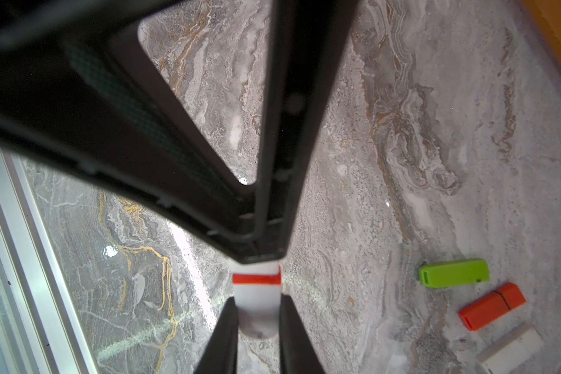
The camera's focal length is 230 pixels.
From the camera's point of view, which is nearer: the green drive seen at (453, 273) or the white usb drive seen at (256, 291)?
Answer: The white usb drive.
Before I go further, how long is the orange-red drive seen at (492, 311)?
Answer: 5.7 cm.
